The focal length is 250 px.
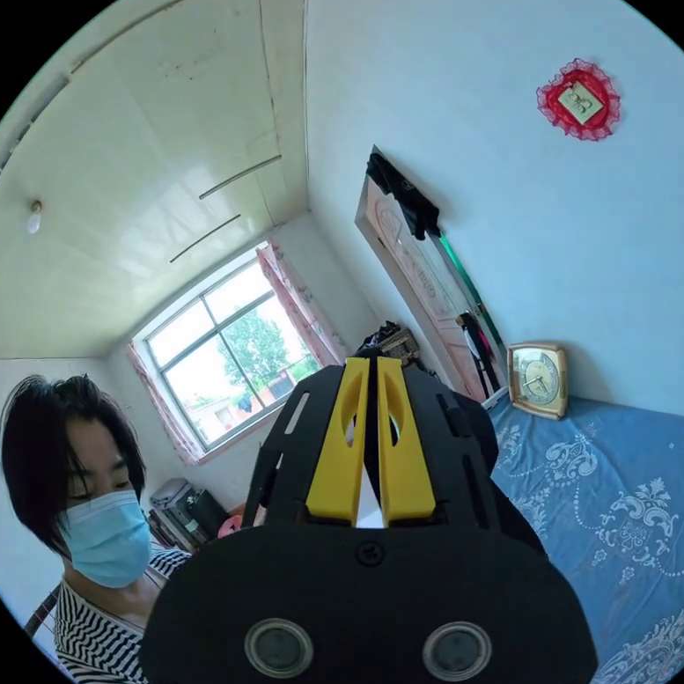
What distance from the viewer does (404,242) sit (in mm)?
1572

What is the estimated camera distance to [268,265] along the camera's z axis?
3.108 metres

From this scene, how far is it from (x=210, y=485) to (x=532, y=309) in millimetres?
4309

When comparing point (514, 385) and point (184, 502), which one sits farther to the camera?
point (184, 502)

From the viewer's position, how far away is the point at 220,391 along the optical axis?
11.085ft

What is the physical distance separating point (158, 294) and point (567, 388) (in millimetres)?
4234

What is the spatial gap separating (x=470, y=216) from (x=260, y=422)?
3275 mm

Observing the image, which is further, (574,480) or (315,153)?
(315,153)

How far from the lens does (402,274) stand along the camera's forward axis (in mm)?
2011

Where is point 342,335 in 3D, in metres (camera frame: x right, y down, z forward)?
(0.009, -0.079, 3.079)

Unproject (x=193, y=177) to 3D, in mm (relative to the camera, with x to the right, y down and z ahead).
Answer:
(-1279, -1391, 1654)

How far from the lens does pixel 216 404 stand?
336.7 centimetres

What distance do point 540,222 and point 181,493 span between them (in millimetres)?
4403

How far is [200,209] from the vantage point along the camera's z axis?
2085mm

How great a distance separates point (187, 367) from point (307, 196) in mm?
2904

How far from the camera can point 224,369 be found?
339.2 centimetres

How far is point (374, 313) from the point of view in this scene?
3.103 meters

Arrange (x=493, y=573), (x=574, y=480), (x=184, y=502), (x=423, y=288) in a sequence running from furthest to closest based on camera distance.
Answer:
(x=184, y=502) > (x=423, y=288) > (x=574, y=480) > (x=493, y=573)

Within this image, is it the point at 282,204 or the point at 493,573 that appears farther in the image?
the point at 282,204

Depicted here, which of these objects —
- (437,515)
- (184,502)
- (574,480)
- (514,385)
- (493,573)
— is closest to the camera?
(493,573)

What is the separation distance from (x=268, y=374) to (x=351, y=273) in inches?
69.71

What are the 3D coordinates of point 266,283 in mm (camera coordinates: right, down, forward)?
(-1082, -830, 3440)

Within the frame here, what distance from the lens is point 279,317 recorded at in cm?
341.9
